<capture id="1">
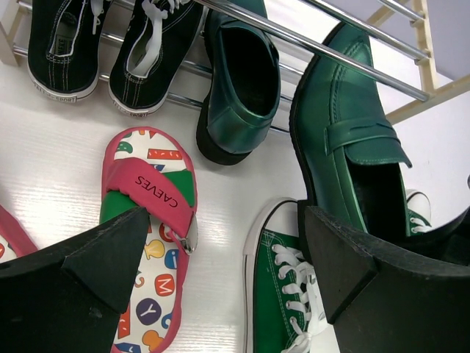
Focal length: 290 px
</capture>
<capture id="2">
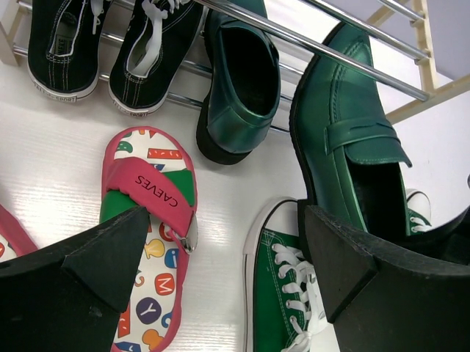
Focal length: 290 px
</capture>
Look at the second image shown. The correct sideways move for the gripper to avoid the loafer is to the left.
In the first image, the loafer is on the right.
